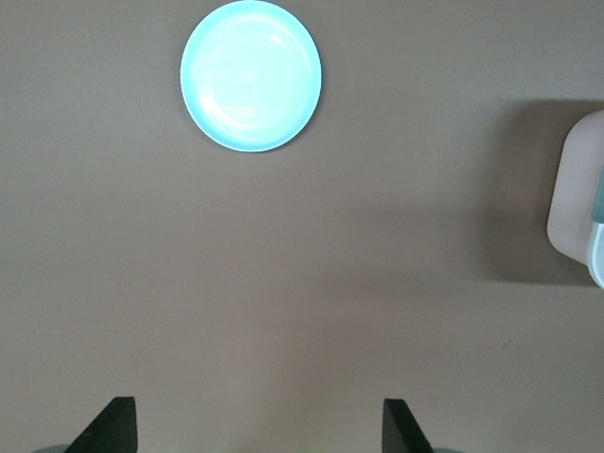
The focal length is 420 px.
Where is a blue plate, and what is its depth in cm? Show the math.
Location: (252, 78)
Endpoints: (180, 76), (321, 76)
Span in the image = 321 - 180 = 141 px
Actual span: about 18.5 cm
Distance = focal length * actual span / span in the image = 420 * 18.5 / 141 = 55.1 cm
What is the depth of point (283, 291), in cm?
63.9
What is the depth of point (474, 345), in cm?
65.2
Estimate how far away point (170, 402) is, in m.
0.697
